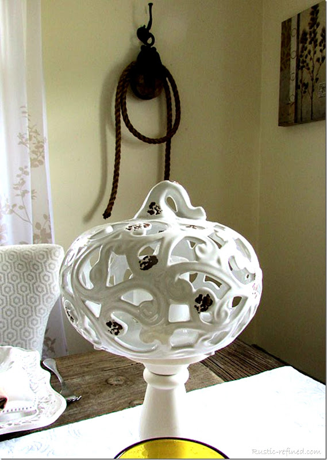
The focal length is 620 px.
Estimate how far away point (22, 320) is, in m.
1.452
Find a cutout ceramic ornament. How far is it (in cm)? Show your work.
Pixel: (162, 289)
Edge pixels: (141, 436), (188, 196)
Apparent size = sqrt((188 - 141)^2 + (436 - 196)^2) = 245 px
Physical size: about 32.8 cm
Distance from the camera = focal length * physical size / apparent size = 620 * 32.8 / 245 = 83.0 cm
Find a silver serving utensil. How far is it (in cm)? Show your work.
Pixel: (62, 382)
Edge pixels: (46, 358), (73, 401)
Apparent size = sqrt((73 - 46)^2 + (401 - 358)^2) = 51 px
Physical size: about 9.4 cm
Distance from the camera = focal length * physical size / apparent size = 620 * 9.4 / 51 = 114.3 cm
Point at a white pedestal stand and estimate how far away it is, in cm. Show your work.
Pixel: (165, 400)
Edge pixels: (160, 437), (172, 360)
Apparent size = sqrt((172 - 160)^2 + (437 - 360)^2) = 78 px
Physical size: about 10.9 cm
Distance from the camera = focal length * physical size / apparent size = 620 * 10.9 / 78 = 86.6 cm
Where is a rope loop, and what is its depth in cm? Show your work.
Pixel: (135, 132)
Edge pixels: (107, 217), (162, 65)
Apparent size = sqrt((162 - 107)^2 + (217 - 65)^2) = 162 px
Physical size: about 54.0 cm
Distance from the camera = focal length * physical size / apparent size = 620 * 54.0 / 162 = 206.7 cm
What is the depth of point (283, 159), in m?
2.262
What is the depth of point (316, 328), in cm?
209.4
